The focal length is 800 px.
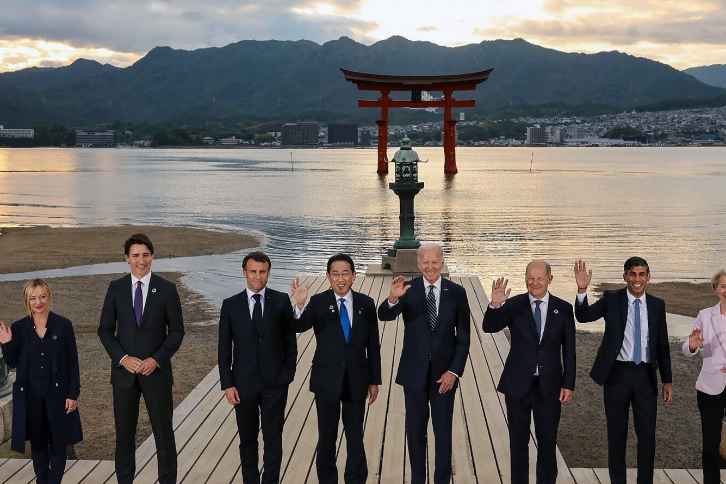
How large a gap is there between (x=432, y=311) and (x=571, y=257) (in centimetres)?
2232

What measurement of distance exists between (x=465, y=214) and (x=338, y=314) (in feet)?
139

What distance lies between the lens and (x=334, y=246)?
2949 centimetres

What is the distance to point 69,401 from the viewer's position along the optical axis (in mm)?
5190

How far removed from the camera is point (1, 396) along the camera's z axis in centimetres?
680

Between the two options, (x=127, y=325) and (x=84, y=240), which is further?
(x=84, y=240)

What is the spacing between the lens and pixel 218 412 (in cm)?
734

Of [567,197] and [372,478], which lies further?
[567,197]

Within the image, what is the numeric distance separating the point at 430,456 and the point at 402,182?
383 inches

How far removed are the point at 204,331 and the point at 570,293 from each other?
28.6ft

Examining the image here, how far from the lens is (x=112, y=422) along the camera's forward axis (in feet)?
30.9

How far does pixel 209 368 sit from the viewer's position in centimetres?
1180

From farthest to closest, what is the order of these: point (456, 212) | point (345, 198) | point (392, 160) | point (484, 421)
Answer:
point (345, 198) → point (456, 212) → point (392, 160) → point (484, 421)

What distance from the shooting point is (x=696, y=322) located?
525 cm

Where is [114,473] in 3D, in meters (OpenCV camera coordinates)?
(-1.80, 1.68, 5.78)

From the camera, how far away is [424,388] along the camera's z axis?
203 inches

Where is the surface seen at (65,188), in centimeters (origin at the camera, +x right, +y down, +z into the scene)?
(-2797, -505, 7523)

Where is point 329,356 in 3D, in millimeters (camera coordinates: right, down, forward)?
(-209, 722, 5036)

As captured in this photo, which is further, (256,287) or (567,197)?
(567,197)

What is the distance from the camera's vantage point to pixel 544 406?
16.6ft

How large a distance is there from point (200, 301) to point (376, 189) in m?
57.7

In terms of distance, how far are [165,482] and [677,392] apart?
7834mm

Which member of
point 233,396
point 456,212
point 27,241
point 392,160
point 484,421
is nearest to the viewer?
point 233,396
